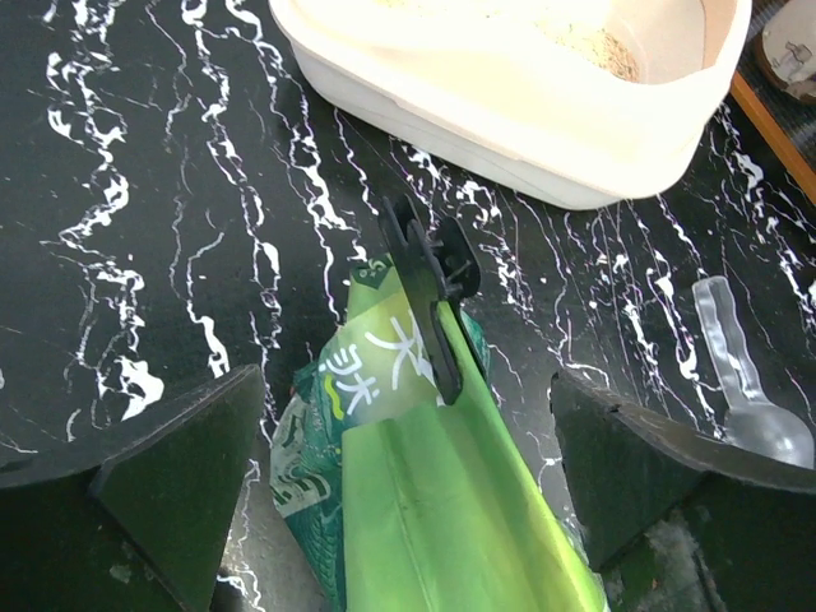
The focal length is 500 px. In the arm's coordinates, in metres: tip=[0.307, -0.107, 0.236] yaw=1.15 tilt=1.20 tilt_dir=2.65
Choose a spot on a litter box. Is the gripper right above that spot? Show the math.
Litter box: pixel (480, 82)
Going straight down, the gripper lands at: (368, 410)
Gap right in the image: about 0.070 m
Gap up in the image: about 0.228 m
Image right, in the arm's axes = (cos(yaw), sin(yaw)) = (cos(1.15), sin(1.15)) = (0.408, 0.913)
Image up, in the arm's axes = (-sin(yaw), cos(yaw)) = (-0.913, 0.408)
Move = gap right * image right + gap up * image up = 0.070 * (0.408, 0.913) + 0.228 * (-0.913, 0.408) = (-0.180, 0.157) m
Goal = tip + move = (0.307, -0.107) + (-0.180, 0.157) = (0.127, 0.050) m
Distance to move = sqrt((-0.180)^2 + 0.157^2) = 0.239 m
Lined up (within 0.02 m)? 0.239 >= 0.02, so no
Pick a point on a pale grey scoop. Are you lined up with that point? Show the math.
Pale grey scoop: pixel (760, 426)
Going straight down, the gripper lands at: (368, 410)
Gap right in the image: about 0.339 m
Gap up in the image: about 0.014 m (as if seen from straight overhead; perspective puts the point's pixel below the landing spot)
Image right, in the arm's axes = (cos(yaw), sin(yaw)) = (cos(1.15), sin(1.15)) = (0.408, 0.913)
Image up, in the arm's axes = (-sin(yaw), cos(yaw)) = (-0.913, 0.408)
Move = gap right * image right + gap up * image up = 0.339 * (0.408, 0.913) + 0.014 * (-0.913, 0.408) = (0.126, 0.315) m
Goal = tip + move = (0.307, -0.107) + (0.126, 0.315) = (0.433, 0.208) m
Distance to move = sqrt(0.126^2 + 0.315^2) = 0.339 m
Lined up (within 0.02 m)? 0.339 >= 0.02, so no
